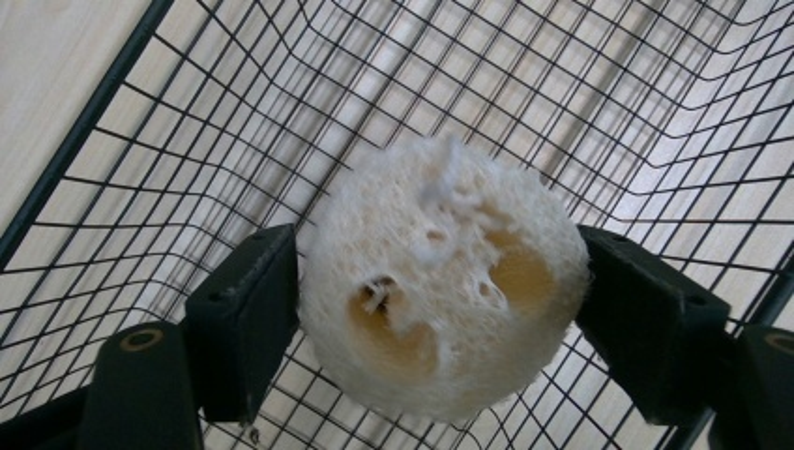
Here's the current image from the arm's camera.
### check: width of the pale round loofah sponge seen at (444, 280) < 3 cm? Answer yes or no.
No.

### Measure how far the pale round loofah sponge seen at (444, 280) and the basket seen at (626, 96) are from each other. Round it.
14 cm.

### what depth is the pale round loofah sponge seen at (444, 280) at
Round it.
7 cm.

